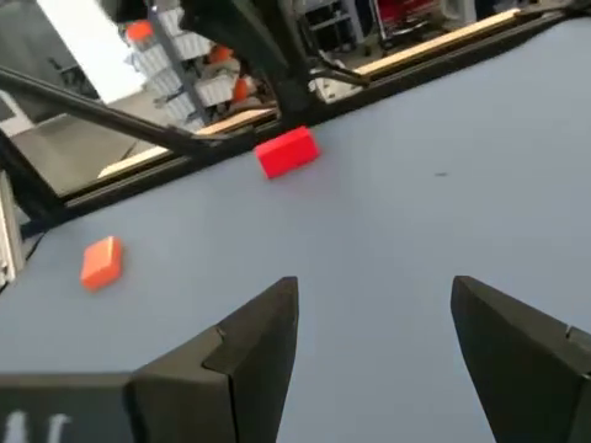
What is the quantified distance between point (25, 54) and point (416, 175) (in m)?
5.209

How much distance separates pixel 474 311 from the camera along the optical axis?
3.42 inches

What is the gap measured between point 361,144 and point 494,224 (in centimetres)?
19.2

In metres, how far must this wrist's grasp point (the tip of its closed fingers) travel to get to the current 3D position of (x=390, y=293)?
0.129

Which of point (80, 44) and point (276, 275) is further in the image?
point (80, 44)

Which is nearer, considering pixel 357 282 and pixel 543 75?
pixel 357 282

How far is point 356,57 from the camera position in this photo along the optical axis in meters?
3.461

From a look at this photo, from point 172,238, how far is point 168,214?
5.7 cm

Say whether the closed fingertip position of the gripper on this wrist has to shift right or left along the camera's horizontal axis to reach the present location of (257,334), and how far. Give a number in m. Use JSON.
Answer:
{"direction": "left", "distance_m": 0.028}

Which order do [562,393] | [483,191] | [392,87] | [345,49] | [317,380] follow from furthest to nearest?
[345,49]
[392,87]
[483,191]
[317,380]
[562,393]

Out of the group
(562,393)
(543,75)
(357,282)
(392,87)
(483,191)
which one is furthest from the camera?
(392,87)

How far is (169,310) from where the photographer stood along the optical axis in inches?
11.81

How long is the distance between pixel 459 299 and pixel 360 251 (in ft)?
0.569

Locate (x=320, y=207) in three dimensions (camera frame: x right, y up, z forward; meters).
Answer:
(0.022, 0.012, 0.335)

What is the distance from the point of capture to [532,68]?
0.398 metres

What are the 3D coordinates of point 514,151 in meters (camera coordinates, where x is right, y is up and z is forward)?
(0.170, 0.054, 0.294)

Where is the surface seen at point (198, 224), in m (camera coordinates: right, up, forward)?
(-0.091, -0.003, 0.394)

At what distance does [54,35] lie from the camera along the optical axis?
432.4cm

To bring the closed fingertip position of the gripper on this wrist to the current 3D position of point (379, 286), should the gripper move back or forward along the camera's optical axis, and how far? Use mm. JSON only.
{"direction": "forward", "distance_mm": 131}

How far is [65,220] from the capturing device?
543 mm

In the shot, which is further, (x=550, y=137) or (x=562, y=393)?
(x=550, y=137)

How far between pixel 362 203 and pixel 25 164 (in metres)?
0.433

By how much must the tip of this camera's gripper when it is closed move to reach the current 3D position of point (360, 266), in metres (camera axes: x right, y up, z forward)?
(0.021, -0.010, 0.152)

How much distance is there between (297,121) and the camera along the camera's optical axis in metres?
0.500

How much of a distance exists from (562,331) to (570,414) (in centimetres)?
1.6

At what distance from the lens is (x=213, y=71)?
2581 mm

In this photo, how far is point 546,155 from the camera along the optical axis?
0.902ft
